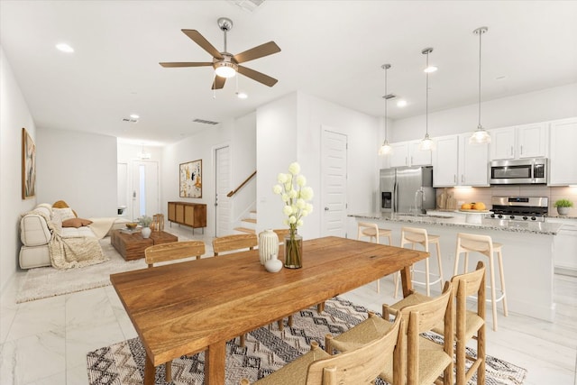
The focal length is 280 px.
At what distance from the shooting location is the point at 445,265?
3.41m

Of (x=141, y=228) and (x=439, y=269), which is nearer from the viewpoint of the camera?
(x=439, y=269)

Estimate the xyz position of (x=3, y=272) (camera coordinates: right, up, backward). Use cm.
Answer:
(-352, -99, -341)

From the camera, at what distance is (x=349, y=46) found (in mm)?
3160

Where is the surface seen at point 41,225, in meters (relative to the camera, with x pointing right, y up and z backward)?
(-3.87, -0.52, -4.34)

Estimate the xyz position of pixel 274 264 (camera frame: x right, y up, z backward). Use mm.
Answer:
(-81, -416, -1591)

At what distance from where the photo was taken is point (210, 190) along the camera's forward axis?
7461 millimetres

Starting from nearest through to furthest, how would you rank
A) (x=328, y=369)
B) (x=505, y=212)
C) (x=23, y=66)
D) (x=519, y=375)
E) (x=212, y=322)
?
(x=328, y=369)
(x=212, y=322)
(x=519, y=375)
(x=23, y=66)
(x=505, y=212)

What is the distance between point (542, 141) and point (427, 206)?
2.02 metres

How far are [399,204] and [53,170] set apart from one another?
885 centimetres

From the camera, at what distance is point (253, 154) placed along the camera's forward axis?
698 centimetres

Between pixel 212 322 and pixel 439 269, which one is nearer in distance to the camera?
pixel 212 322

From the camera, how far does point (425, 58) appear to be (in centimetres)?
345

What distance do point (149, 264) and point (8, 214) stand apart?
3.44 m

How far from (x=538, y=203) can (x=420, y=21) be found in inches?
150

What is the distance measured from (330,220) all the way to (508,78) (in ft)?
11.4

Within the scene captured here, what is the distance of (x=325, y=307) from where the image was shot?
115 inches

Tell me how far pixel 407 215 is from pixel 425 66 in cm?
206

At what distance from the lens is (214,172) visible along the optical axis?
734 centimetres

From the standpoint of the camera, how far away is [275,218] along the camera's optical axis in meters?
4.98

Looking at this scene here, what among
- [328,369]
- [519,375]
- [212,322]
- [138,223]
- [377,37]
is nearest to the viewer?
[328,369]

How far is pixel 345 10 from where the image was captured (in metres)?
2.53
